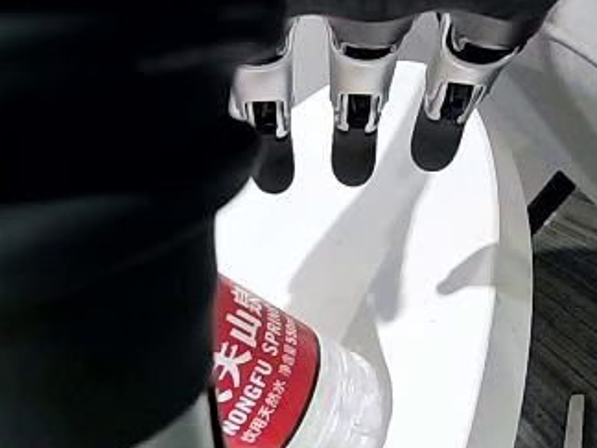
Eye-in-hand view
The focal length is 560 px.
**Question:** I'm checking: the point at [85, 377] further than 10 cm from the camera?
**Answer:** no

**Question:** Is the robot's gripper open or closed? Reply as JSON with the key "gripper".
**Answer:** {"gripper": "open"}

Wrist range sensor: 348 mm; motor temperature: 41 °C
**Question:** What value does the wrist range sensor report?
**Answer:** 348 mm

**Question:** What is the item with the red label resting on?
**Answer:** The bottle with the red label is on a white table with a rounded edge.

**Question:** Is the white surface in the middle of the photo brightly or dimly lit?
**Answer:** Brightly lit

